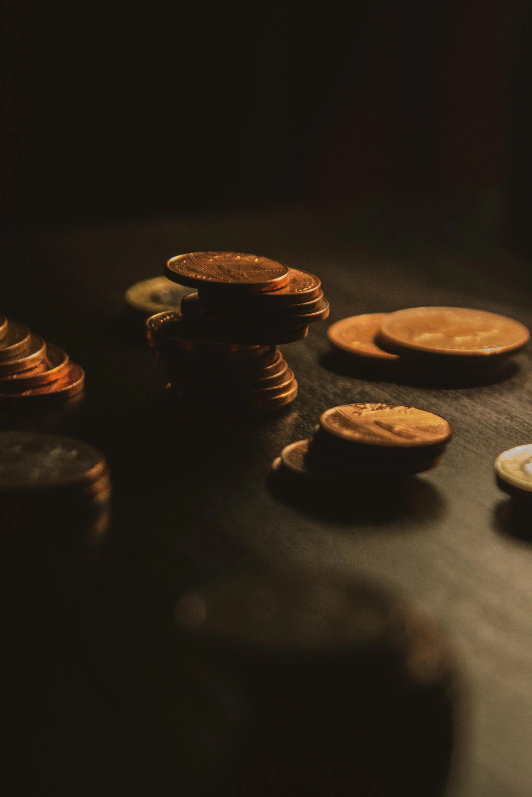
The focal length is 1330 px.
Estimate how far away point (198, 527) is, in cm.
19.0
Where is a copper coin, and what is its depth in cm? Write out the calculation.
Location: (385, 426)
Edges: (320, 421), (451, 430)
Span in pixels = √((451 - 320)² + (430 - 421)²) = 131 px
Actual span ≈ 2.0 cm
Depth = focal length · actual span / span in pixels = 1330 · 2.0 / 131 = 20.3 cm
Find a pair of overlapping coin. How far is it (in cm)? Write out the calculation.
Location: (369, 443)
Edges: (273, 461), (451, 432)
Span in pixels = √((451 - 273)² + (461 - 432)²) = 180 px
Actual span ≈ 2.7 cm
Depth = focal length · actual span / span in pixels = 1330 · 2.7 / 180 = 20.0 cm
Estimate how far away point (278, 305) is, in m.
0.22
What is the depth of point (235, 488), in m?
0.20
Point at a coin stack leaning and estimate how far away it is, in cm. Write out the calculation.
Location: (234, 330)
Edges: (183, 399), (282, 265)
Span in pixels = √((282 - 183)² + (399 - 265)²) = 167 px
Actual span ≈ 2.8 cm
Depth = focal length · actual span / span in pixels = 1330 · 2.8 / 167 = 22.3 cm
